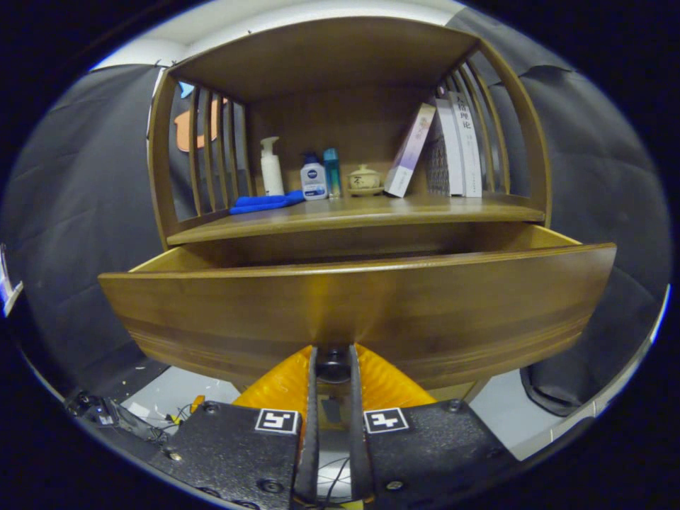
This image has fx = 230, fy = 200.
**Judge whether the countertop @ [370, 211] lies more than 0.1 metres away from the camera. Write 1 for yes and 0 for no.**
1

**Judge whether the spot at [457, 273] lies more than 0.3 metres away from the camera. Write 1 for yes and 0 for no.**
0

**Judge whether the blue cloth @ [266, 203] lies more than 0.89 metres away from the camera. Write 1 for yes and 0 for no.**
0

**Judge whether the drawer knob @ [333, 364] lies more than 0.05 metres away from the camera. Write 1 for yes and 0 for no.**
1

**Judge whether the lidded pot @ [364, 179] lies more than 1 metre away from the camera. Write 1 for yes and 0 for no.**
0

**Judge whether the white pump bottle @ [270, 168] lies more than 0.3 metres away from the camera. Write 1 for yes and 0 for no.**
1

